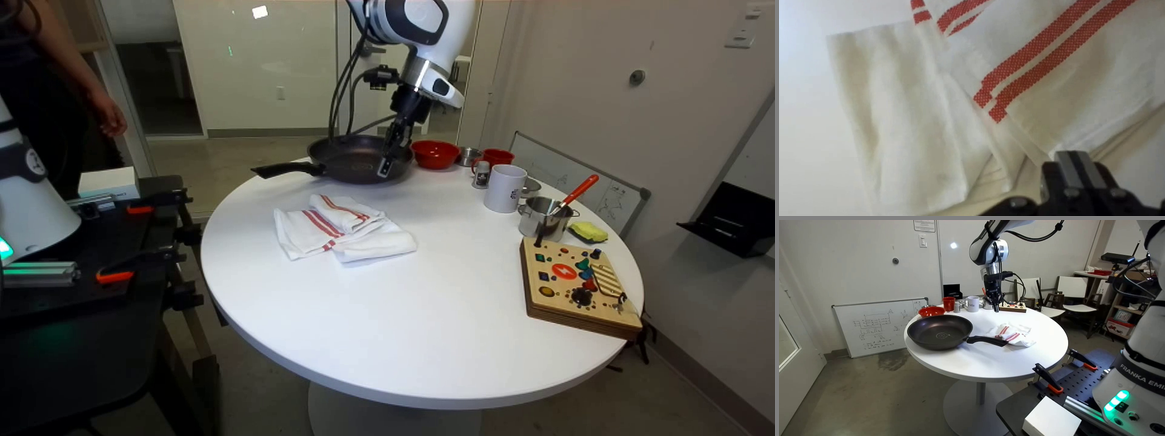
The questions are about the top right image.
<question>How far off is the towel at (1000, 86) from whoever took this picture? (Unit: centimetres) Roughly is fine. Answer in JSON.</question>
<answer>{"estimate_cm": 25}</answer>
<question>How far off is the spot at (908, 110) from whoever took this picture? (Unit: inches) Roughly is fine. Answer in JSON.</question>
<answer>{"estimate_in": 11}</answer>
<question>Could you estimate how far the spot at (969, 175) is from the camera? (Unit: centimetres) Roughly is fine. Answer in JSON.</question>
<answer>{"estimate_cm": 26}</answer>
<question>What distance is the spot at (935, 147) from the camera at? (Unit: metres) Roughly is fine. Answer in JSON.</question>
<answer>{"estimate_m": 0.27}</answer>
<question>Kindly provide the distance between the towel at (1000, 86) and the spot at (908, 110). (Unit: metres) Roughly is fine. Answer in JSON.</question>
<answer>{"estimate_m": 0.08}</answer>
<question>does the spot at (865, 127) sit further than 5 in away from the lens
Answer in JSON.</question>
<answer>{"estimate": true}</answer>
